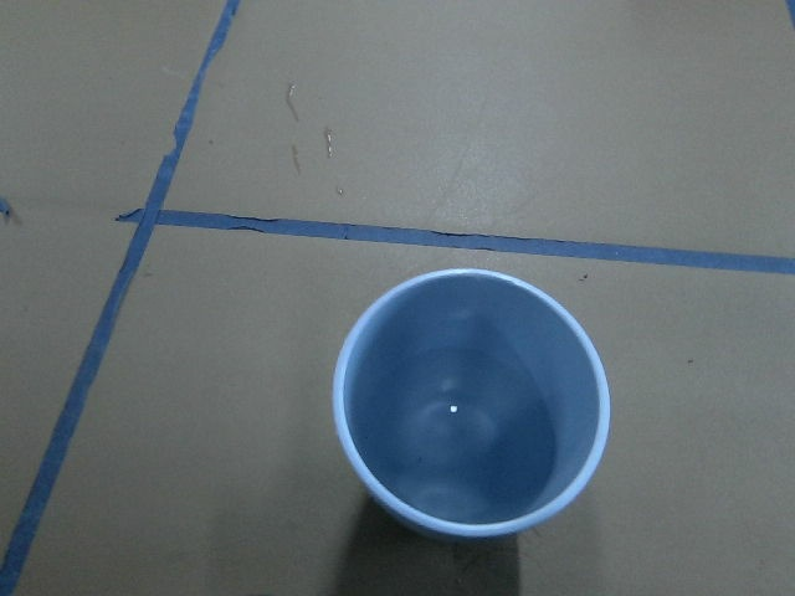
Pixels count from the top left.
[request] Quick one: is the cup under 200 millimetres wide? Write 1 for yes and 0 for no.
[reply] 1
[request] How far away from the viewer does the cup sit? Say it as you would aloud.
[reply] Two hundred fifty millimetres
